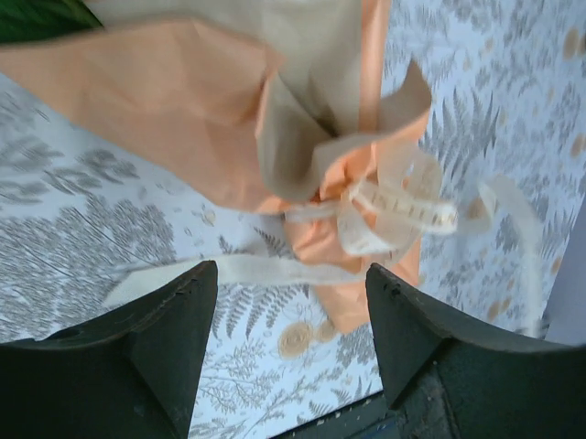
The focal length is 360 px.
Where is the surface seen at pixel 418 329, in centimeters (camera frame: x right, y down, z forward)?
(3.0, 2.6, 8.6)

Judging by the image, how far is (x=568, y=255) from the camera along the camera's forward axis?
70.9 centimetres

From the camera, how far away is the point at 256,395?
33.8 centimetres

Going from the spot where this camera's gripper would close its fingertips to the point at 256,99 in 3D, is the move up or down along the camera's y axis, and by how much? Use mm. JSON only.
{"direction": "up", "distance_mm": 80}

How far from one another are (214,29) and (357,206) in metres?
0.13

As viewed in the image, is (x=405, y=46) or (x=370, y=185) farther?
(x=405, y=46)

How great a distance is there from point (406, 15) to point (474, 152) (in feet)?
0.63

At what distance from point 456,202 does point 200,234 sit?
316mm

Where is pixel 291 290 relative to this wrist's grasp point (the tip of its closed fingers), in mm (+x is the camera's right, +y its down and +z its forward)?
(-1, 42, 175)

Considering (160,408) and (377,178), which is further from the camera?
(377,178)

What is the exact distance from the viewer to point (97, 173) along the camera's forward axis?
211mm

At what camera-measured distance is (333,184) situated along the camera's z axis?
0.706 ft

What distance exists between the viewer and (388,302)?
0.11m

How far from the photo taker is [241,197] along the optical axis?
0.21 m

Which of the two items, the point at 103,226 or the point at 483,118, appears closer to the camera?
the point at 103,226

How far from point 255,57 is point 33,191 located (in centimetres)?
14.4

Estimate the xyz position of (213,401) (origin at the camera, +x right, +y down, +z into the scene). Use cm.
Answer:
(-7.1, 15.7, 31.1)

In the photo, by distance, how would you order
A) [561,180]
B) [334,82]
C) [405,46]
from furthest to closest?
[561,180] → [405,46] → [334,82]

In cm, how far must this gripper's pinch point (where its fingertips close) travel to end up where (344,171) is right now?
8.9

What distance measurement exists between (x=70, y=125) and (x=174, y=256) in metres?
0.10

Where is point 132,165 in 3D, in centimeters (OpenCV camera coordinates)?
(-10.0, -3.6, 22.0)

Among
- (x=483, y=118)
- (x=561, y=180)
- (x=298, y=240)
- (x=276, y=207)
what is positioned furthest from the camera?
(x=561, y=180)

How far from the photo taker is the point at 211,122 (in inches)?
7.62

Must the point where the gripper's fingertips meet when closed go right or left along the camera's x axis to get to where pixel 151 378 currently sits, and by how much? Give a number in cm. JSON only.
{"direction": "left", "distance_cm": 3.1}

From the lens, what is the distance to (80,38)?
15.0 cm

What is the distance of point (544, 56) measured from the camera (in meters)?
0.45

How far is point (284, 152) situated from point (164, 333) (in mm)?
130
